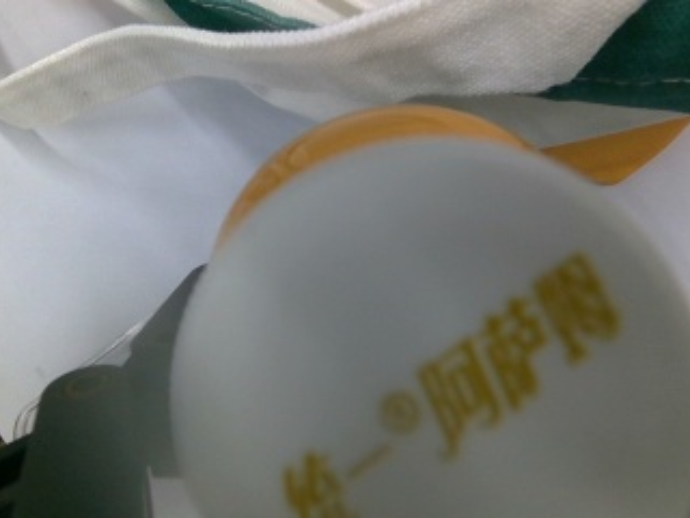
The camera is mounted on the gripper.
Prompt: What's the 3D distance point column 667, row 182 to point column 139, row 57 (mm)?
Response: 192

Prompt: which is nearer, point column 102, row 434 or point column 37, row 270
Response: point column 102, row 434

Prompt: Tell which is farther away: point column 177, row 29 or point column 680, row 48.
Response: point column 177, row 29

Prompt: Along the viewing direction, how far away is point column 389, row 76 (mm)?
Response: 94

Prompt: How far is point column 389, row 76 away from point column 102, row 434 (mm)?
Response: 80

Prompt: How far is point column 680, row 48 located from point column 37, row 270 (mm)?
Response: 244

